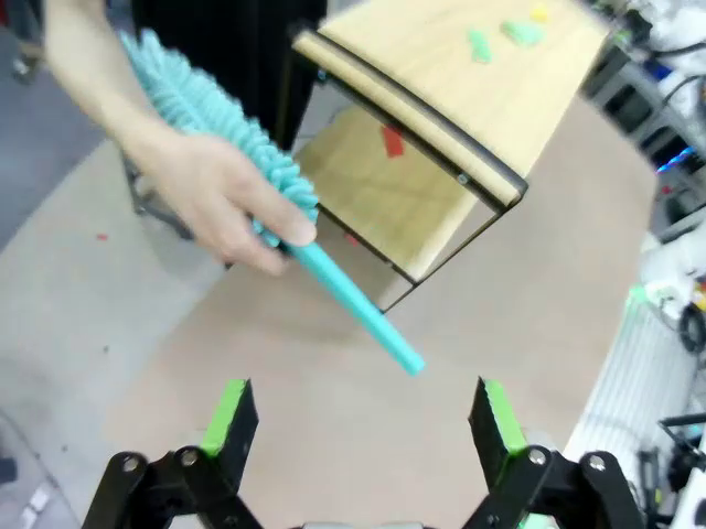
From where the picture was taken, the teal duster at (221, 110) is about 0.291 metres away.
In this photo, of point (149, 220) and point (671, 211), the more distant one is point (671, 211).
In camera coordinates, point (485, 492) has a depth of 0.518 metres.
